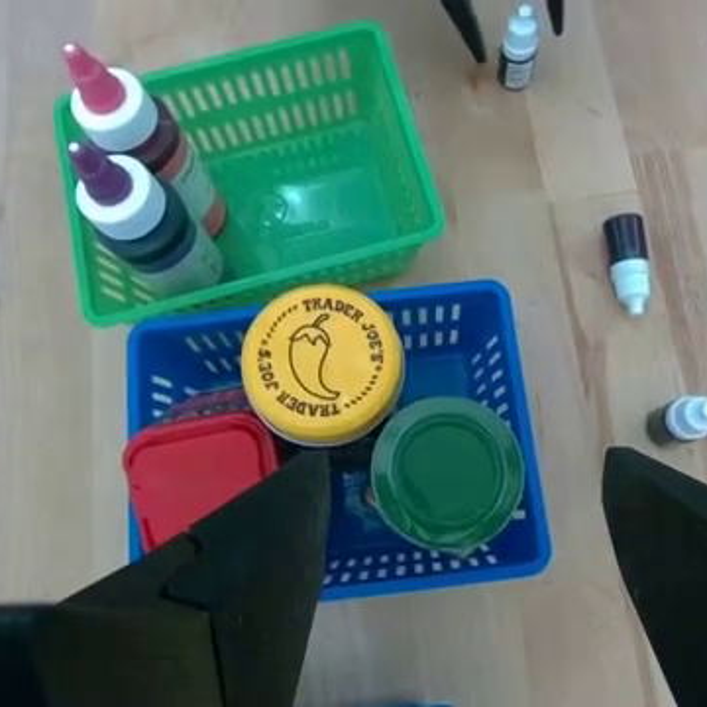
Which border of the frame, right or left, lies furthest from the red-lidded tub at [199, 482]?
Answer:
right
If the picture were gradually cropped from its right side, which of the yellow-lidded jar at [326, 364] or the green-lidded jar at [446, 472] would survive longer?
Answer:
the yellow-lidded jar
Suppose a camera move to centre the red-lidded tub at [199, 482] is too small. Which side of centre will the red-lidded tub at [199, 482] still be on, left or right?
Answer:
left
